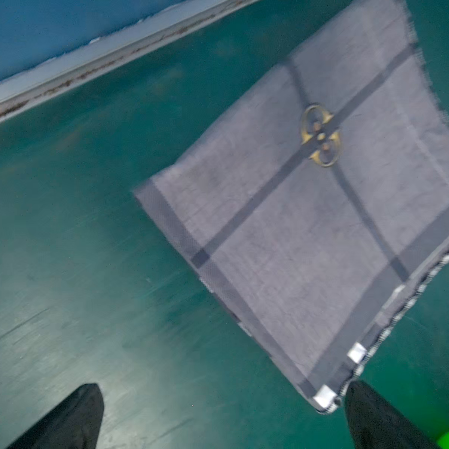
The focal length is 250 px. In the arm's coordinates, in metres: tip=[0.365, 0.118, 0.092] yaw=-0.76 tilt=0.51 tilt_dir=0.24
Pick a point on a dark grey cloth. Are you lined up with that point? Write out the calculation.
Dark grey cloth: at (318, 248)
Spot straight below the gripper: (193, 302)
Gap right in the image ~ 0.093 m
Gap up in the image ~ 0.032 m
Image right, in the arm's axes = (cos(yaw), sin(yaw)) = (cos(-0.76), sin(-0.76)) = (0.725, -0.689)
Image up, in the arm's axes = (-sin(yaw), cos(yaw)) = (0.689, 0.725)
Move = gap right * image right + gap up * image up = 0.093 * (0.725, -0.689) + 0.032 * (0.689, 0.725) = (0.089, -0.041) m
Goal = tip + move = (0.365, 0.118) + (0.089, -0.041) = (0.454, 0.077) m
Distance to move = sqrt(0.089**2 + (-0.041)**2) = 0.098 m
Lined up (within 0.02 m)? 0.098 >= 0.02, so no
